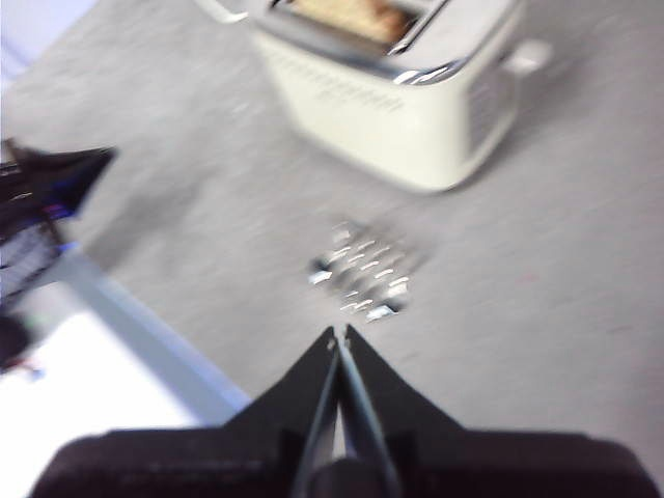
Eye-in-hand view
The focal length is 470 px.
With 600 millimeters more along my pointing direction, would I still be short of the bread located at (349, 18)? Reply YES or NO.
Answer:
NO
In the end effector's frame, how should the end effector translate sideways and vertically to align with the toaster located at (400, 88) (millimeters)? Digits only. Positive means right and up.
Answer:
48, 55
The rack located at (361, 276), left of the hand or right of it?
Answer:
right
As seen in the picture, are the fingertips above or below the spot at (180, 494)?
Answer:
above
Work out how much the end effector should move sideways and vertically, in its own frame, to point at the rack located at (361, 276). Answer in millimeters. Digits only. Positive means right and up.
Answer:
22, -137
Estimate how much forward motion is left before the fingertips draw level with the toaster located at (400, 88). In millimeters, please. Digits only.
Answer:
292
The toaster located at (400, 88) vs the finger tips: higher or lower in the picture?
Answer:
higher
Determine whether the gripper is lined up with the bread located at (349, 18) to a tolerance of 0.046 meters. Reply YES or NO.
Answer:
NO
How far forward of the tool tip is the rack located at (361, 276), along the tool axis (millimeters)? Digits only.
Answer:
348
